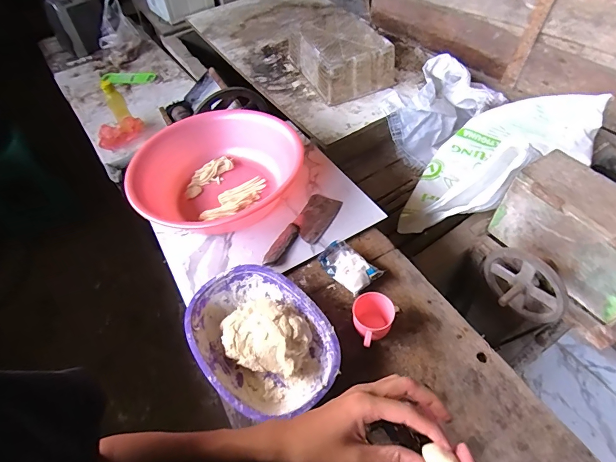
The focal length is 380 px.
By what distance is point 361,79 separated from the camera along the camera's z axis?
1.58 meters

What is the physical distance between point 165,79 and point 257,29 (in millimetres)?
595

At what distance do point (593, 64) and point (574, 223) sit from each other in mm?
883

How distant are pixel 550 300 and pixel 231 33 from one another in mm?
1929

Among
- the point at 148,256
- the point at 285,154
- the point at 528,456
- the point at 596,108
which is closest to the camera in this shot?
the point at 528,456

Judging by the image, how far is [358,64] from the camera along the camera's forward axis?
1.52 metres

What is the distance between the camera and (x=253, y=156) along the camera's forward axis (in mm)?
1032

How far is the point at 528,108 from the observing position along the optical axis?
4.361 feet

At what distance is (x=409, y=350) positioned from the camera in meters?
0.70

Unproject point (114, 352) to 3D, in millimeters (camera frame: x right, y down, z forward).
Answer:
(-851, 534, 1651)

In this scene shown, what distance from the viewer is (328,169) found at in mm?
1028

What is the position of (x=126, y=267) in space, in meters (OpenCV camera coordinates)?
(-0.848, 0.170, 1.753)

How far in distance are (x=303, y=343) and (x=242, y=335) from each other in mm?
112

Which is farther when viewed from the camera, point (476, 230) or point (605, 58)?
point (605, 58)

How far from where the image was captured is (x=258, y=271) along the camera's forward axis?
2.487 ft

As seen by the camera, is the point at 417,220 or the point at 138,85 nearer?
the point at 417,220

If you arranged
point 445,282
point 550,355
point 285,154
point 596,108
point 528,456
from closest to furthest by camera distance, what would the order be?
point 528,456, point 285,154, point 445,282, point 596,108, point 550,355

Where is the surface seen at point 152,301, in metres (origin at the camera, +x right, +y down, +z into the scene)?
(-0.697, 0.314, 1.678)

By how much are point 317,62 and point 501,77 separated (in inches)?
31.19

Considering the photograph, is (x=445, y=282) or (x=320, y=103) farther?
(x=320, y=103)

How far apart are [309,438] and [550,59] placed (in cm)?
171.2

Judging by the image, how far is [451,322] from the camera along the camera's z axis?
73.3 cm

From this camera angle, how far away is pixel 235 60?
184.5 centimetres
